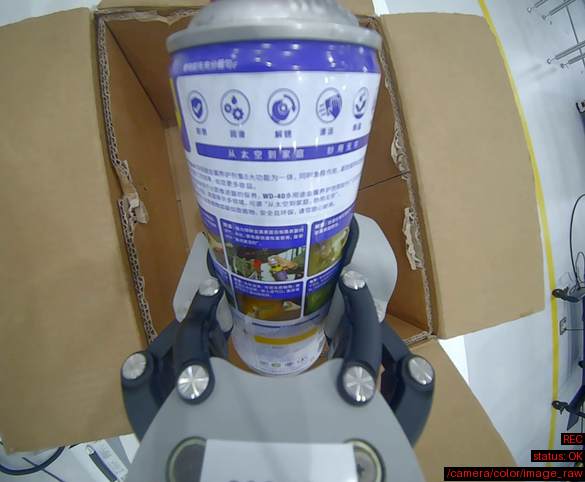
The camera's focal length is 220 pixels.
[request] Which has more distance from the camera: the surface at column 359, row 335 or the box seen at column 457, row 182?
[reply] box seen at column 457, row 182
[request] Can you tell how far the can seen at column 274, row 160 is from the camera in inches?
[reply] 2.3
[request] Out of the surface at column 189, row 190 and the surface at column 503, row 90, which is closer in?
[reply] surface at column 503, row 90
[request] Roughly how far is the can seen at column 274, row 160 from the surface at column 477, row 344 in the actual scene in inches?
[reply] 69.0
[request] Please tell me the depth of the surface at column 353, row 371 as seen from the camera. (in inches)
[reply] 2.2
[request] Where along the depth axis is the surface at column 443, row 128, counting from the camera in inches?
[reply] 7.2
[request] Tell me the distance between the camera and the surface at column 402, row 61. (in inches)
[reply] 7.2
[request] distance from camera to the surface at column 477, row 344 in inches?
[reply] 47.3
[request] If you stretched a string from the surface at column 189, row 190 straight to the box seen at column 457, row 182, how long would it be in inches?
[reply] 11.7
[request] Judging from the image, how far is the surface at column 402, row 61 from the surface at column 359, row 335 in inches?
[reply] 9.1
